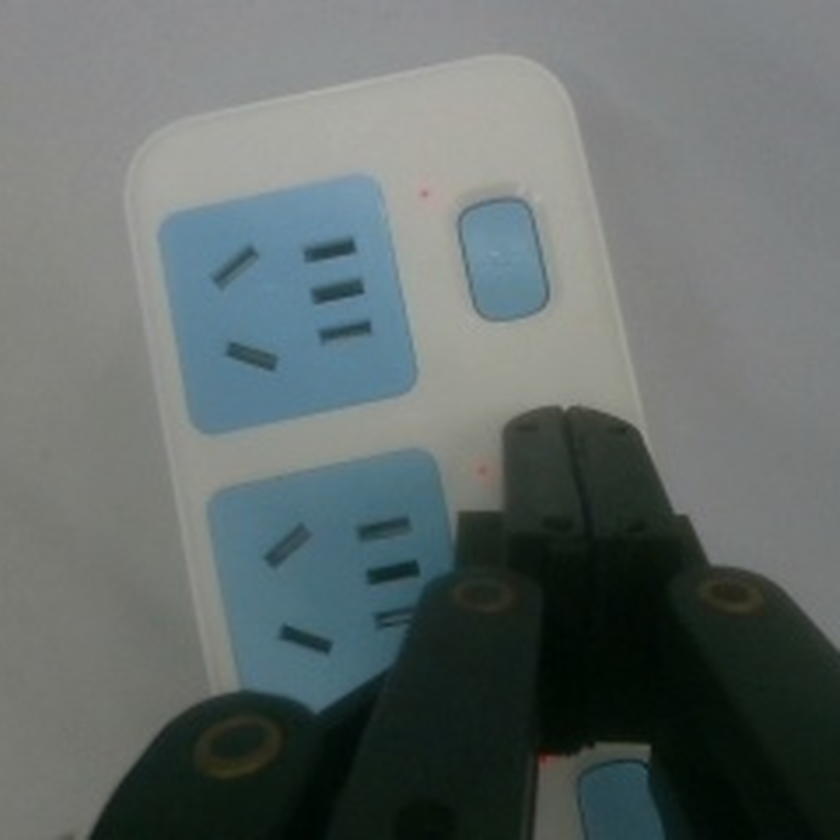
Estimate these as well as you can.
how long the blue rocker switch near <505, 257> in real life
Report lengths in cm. about 1.8 cm
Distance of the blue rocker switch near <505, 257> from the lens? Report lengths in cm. about 11.4 cm
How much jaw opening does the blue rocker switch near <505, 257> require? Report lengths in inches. about 0.4 in
